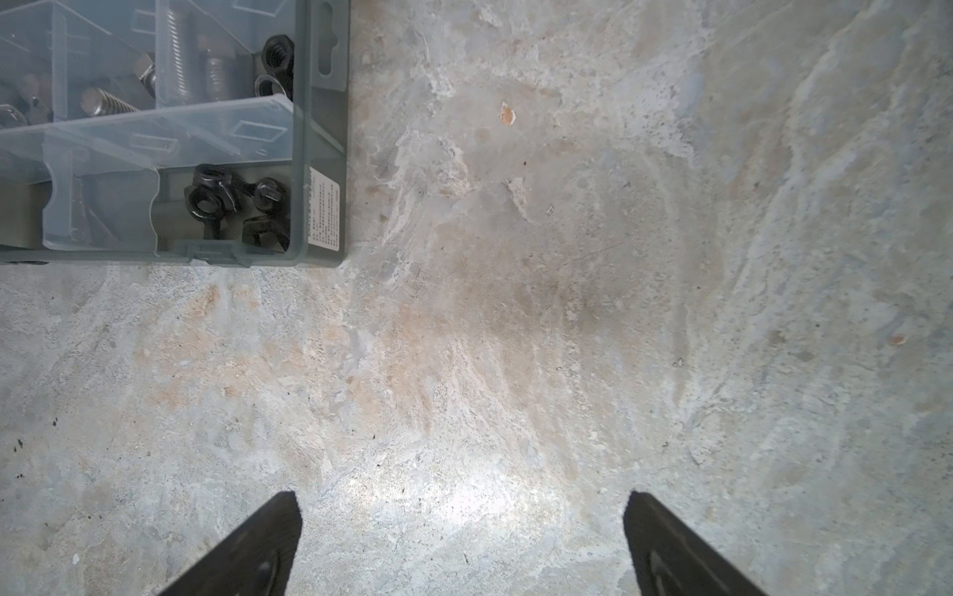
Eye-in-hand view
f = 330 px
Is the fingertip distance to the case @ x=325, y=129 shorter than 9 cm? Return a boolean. false
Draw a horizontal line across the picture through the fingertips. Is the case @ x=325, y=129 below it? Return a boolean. false
